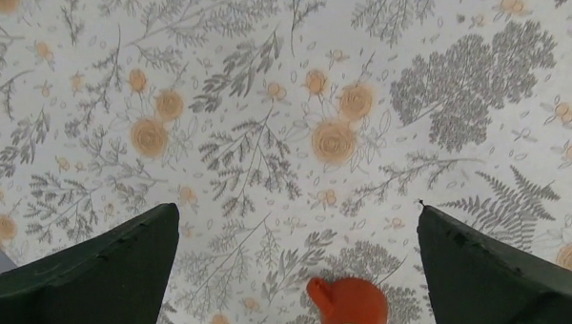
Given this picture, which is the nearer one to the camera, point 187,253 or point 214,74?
point 214,74

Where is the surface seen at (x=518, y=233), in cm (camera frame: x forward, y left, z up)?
(34.8, -20.2, -6.3)

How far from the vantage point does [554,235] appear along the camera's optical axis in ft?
1.119

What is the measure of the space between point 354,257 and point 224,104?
0.619ft

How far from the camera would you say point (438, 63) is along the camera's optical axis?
33.1 cm

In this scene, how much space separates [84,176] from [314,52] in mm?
273

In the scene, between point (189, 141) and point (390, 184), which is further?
point (189, 141)

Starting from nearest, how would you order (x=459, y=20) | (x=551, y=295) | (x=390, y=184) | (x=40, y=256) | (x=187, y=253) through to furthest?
(x=551, y=295) < (x=459, y=20) < (x=390, y=184) < (x=187, y=253) < (x=40, y=256)

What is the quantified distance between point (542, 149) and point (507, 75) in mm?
68

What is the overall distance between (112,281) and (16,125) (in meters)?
0.425

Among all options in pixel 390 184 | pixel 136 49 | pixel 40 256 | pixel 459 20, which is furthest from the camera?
pixel 40 256

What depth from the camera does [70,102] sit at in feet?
1.376

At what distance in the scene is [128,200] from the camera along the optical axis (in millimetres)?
431

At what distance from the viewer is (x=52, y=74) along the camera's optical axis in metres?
0.416

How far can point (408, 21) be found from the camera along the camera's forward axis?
32.9 centimetres

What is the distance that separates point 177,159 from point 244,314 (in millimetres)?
176

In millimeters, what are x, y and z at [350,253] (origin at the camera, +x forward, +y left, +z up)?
(388, -61, -86)

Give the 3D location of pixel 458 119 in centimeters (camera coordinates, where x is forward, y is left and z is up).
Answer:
(33.7, -14.4, 3.6)

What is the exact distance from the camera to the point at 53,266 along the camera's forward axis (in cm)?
8.9

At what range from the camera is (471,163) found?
34.3 cm

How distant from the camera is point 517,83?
320 mm

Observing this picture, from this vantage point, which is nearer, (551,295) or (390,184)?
(551,295)

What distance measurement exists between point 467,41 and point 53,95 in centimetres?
39.5
